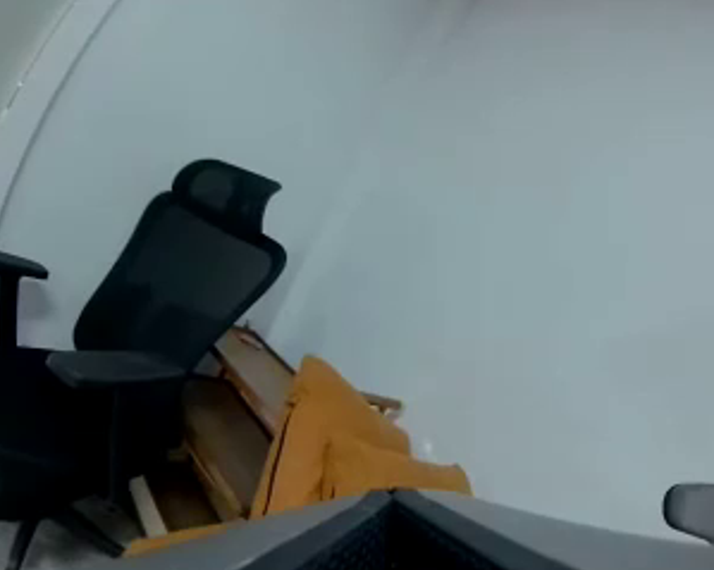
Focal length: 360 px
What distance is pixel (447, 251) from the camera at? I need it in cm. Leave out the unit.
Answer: 99.7
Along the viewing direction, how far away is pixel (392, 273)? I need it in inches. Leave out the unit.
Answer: 43.1
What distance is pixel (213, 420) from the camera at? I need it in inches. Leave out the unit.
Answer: 38.6
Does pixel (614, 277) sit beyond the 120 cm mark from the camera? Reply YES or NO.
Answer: NO
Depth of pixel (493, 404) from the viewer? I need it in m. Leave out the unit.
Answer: 0.789
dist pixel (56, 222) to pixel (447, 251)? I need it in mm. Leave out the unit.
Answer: 1071
